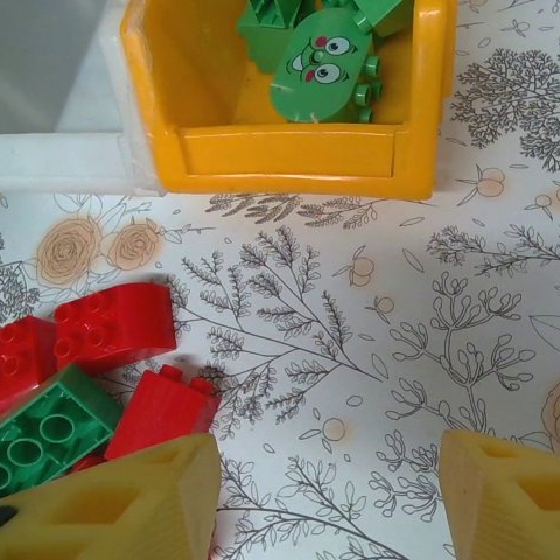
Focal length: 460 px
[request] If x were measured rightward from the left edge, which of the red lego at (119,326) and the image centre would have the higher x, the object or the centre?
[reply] The centre
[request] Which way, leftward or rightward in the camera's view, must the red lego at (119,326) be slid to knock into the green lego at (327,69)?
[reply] Rightward
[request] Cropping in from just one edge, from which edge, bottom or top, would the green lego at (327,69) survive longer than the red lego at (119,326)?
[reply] Bottom
